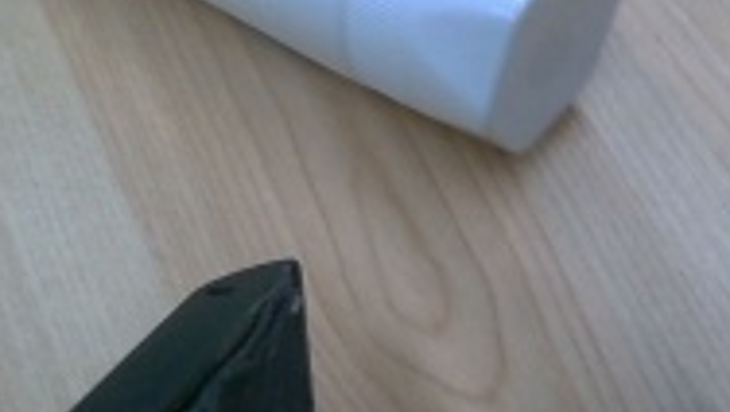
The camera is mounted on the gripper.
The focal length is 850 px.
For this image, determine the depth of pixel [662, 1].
0.153 m
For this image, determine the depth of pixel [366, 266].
0.138 m
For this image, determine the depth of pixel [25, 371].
0.138 m
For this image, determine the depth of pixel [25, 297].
0.143 m
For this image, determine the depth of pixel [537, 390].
0.127 m
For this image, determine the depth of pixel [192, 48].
0.160 m
